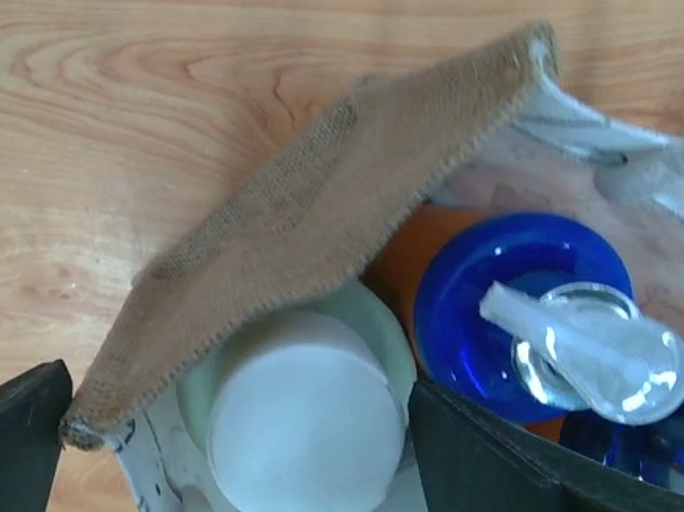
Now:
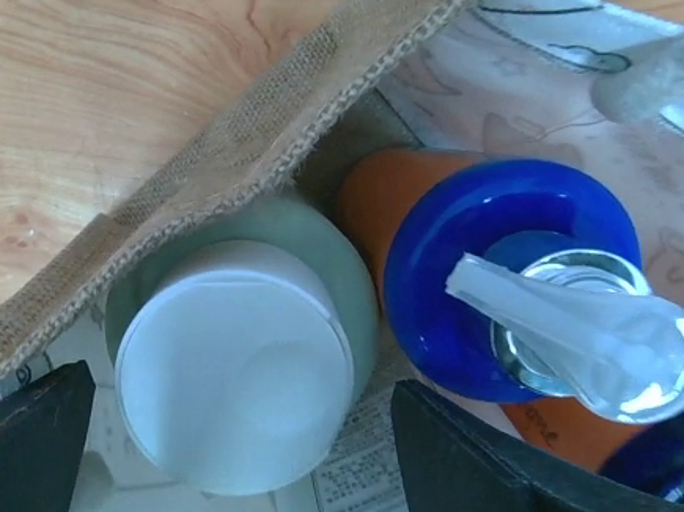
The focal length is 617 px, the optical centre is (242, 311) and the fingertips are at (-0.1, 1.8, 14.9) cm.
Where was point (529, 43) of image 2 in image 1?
[544, 140]
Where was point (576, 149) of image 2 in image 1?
[576, 215]
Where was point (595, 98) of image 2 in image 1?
[596, 184]
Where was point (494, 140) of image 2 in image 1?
[503, 205]
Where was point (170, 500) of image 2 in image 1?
out of view
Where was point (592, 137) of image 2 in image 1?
[591, 209]
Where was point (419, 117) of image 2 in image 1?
[440, 187]
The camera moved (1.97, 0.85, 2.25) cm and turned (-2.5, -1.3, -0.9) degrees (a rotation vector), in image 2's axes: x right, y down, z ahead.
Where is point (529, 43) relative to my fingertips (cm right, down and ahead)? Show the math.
In image 1: (544, 140)
Lens distortion: small
Corrected for the turn = (544, 140) rotated by (2.5, 1.3, 0.9) degrees = (569, 113)
Parallax in y = 113 - 43 = 70 px
Pixels from centre = 113 - 311 = -198 px
Depth = (focal length * move down - pixels from centre * move ahead) / parallax = (617 * 0.85 - (-198) * 2.25) / 70 = (524.45 - (-445.5)) / 70 = 969.95 / 70 = 13.9 cm
Right of the camera ~ 6.6 cm
Down from the camera ~ -6.2 cm
From the fingertips = (right, down, depth) - fingertips = (6.6, -6.2, 13.9) - (-0.1, 1.8, 14.9) = (6.7, -8.0, -1.0) cm
Would closing now pinch that exact spot? no
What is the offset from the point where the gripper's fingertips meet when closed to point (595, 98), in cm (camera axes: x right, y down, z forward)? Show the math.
In image 1: (596, 184)
Lens distortion: small
Corrected for the turn = (596, 184) rotated by (2.5, 1.3, 0.9) degrees = (621, 160)
Parallax in y = 160 - 98 = 62 px
Pixels from centre = 160 - 311 = -151 px
Depth = (focal length * move down - pixels from centre * move ahead) / parallax = (617 * 0.85 - (-151) * 2.25) / 62 = (524.45 - (-339.75)) / 62 = 864.2 / 62 = 13.9 cm
Right of the camera ~ 8.1 cm
Down from the camera ~ -4.9 cm
From the fingertips = (right, down, depth) - fingertips = (8.1, -4.9, 13.9) - (-0.1, 1.8, 14.9) = (8.2, -6.7, -1.0) cm
Would closing now pinch that exact spot? no
